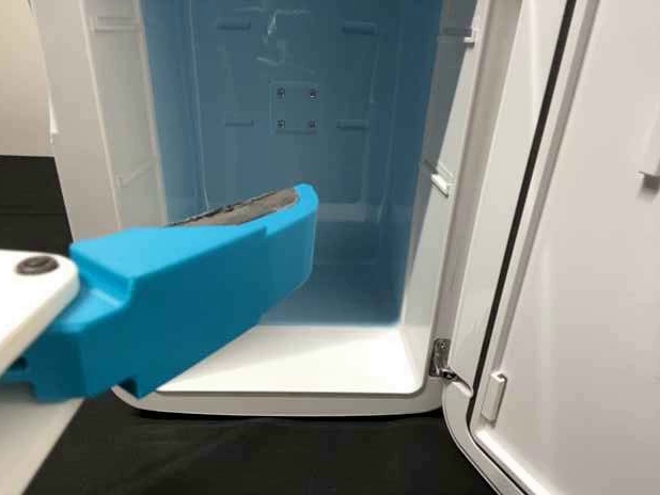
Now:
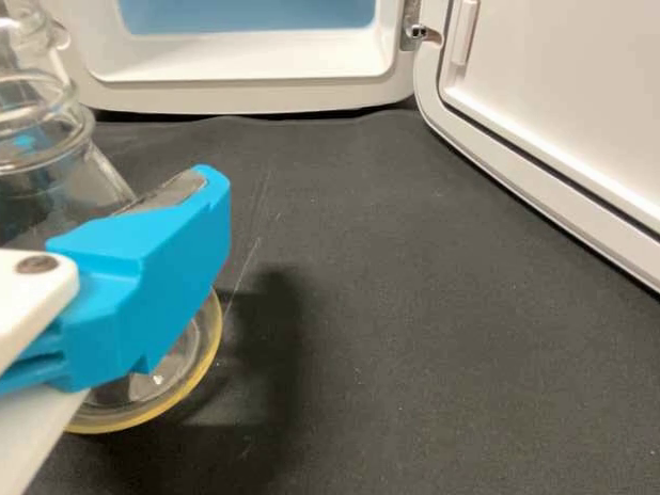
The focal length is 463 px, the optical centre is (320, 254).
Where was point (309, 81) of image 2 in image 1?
[345, 393]
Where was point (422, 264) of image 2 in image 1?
out of view
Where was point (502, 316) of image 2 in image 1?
out of view
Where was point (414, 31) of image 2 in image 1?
[444, 373]
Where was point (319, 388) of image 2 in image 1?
out of view
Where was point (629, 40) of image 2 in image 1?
out of view
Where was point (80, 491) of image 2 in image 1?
out of view
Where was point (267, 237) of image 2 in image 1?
out of view
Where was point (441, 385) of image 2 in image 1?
out of view
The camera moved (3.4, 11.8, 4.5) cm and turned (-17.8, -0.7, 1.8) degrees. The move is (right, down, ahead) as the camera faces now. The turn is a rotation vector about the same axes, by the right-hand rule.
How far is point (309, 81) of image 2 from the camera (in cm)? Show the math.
Match in image 1: (345, 393)
Lens distortion: small
With the camera's turn undone = (345, 393) rotated by (17.8, 0.7, -1.8) degrees = (352, 244)
Shift in y = 244 − 81 = 163 px
Pixels from centre = 244 − 254 = -10 px
Depth = (focal length × move down − pixels from centre × move ahead) / shift = (463 × 11.8 − (-10) × 4.5) / 163 = (5463.4 − (-45)) / 163 = 5508.4 / 163 = 33.8 cm
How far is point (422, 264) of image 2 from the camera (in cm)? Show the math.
Match in image 1: out of view, so can't triangulate
Estimated depth ≈ 23.2 cm
